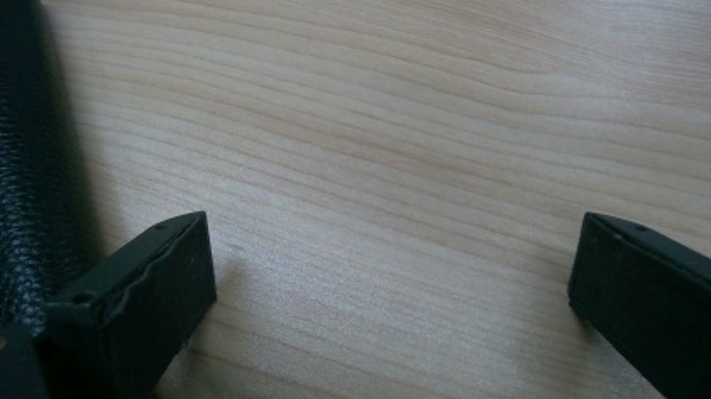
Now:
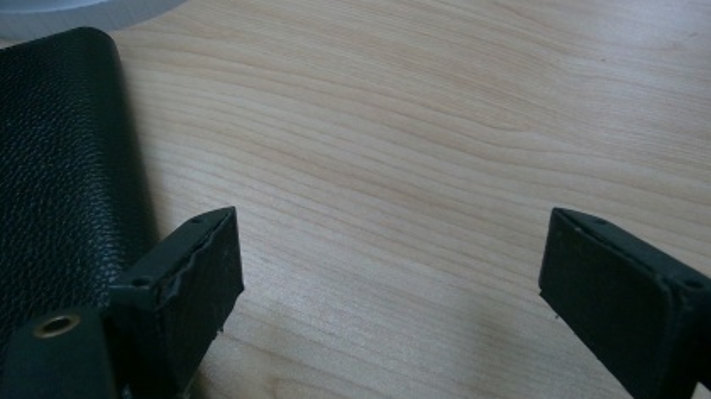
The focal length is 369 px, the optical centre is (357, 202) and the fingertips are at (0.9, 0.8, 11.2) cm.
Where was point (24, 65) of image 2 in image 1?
out of view
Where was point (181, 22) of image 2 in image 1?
out of view
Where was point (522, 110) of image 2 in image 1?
[545, 48]
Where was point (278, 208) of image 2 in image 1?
[250, 181]
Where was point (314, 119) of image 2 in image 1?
[291, 68]
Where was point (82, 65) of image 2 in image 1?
out of view
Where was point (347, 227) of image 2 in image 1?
[339, 201]
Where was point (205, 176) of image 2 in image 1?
[156, 145]
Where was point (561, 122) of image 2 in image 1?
[593, 60]
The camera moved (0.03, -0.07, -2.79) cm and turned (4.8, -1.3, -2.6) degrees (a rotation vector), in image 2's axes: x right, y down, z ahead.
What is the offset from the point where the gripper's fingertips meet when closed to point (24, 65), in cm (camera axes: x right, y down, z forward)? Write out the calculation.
Same point in image 1: out of view, so can't triangulate
Depth ~ 15.5 cm
Right of the camera = (x - centre x) * depth / focal length = (24 - 357) * 15.5 / 369 = -14.0 cm
Down from the camera = (y - centre y) * depth / focal length = (65 - 202) * 15.5 / 369 = -5.8 cm
From the fingertips = (right, down, depth) - fingertips = (-14.0, -5.8, 15.5) - (0.9, 0.8, 11.2) = (-14.9, -6.6, 4.3) cm
Between the fingers? no
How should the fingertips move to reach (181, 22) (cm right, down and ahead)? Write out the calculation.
Same point in image 1: out of view, so can't triangulate
Depth ~ 20.1 cm
Right of the camera = (x - centre x) * depth / focal length = (181 - 357) * 20.1 / 369 = -9.6 cm
Down from the camera = (y - centre y) * depth / focal length = (22 - 202) * 20.1 / 369 = -9.8 cm
From the fingertips = (right, down, depth) - fingertips = (-9.6, -9.8, 20.1) - (0.9, 0.8, 11.2) = (-10.5, -10.6, 8.9) cm
Between the fingers? no
